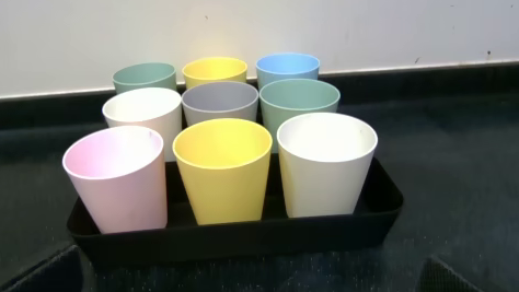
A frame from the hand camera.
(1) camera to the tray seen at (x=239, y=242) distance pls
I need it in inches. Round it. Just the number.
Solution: 11
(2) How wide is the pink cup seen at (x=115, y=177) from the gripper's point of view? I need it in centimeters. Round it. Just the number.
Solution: 7
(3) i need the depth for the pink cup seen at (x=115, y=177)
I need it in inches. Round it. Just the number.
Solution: 9
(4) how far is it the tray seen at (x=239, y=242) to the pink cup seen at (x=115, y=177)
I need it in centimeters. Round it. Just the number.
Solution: 10
